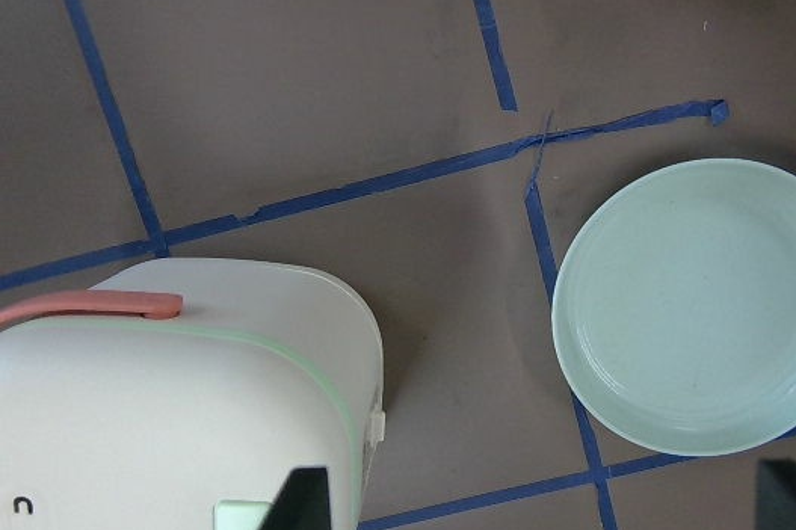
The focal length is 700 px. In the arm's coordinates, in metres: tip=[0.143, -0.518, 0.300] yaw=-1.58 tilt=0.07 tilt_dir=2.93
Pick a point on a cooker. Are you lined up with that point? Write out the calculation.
Cooker: pixel (166, 420)
Going straight down, the gripper lands at: (512, 240)
Gap right in the picture ≈ -0.148 m
Gap up in the picture ≈ -0.040 m
Picture right, in the arm's axes = (cos(yaw), sin(yaw)) = (cos(-1.58), sin(-1.58)) = (-0.009, -1.000)
Picture up, in the arm's axes = (-sin(yaw), cos(yaw)) = (1.000, -0.009)
Move = gap right × picture right + gap up × picture up = -0.148 × (-0.009, -1.000) + (-0.040) × (1.000, -0.009) = (-0.039, 0.148) m
Target = tip + move = (0.143, -0.518) + (-0.039, 0.148) = (0.104, -0.370) m
Length of the move = √((-0.039)² + 0.148²) = 0.153 m
Lined up (within 0.02 m)? 0.153 ≥ 0.02, so no
